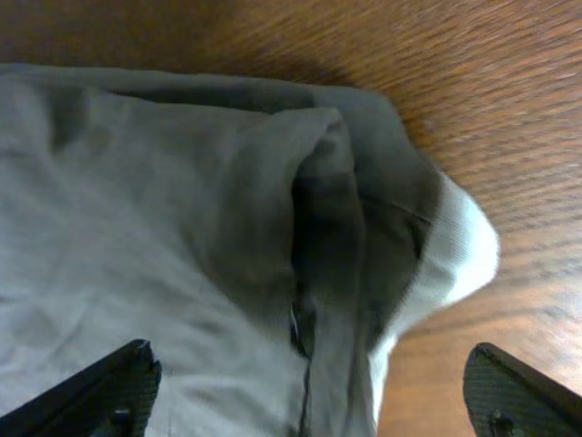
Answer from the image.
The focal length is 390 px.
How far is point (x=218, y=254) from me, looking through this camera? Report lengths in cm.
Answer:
14.0 cm
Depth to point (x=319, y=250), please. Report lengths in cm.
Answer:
12.5 cm
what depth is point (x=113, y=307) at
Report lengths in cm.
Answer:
16.4 cm
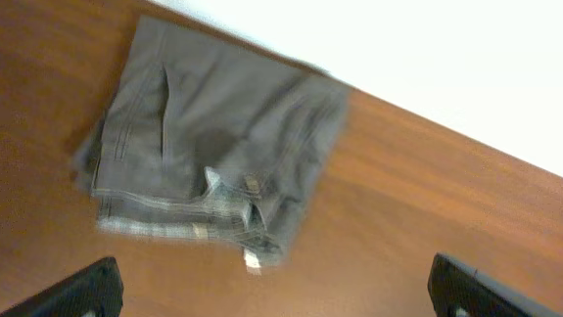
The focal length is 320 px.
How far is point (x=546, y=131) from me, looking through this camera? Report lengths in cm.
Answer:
46.7 cm
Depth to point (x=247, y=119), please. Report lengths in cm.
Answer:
42.7 cm
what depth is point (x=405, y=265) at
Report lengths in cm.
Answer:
47.4 cm
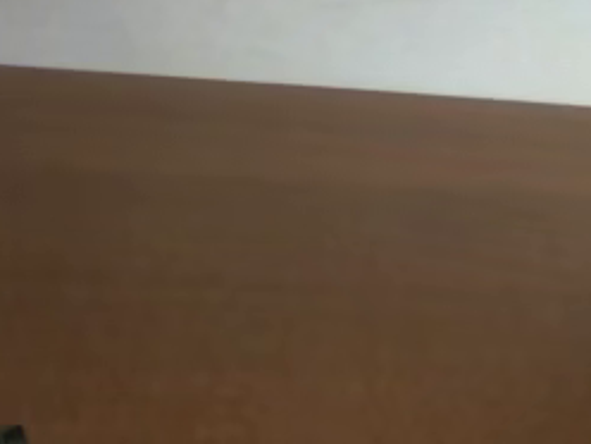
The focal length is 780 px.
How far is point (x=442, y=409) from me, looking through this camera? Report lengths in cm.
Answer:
33.9 cm
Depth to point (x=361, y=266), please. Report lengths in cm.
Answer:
42.5 cm
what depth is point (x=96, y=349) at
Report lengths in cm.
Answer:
37.0 cm
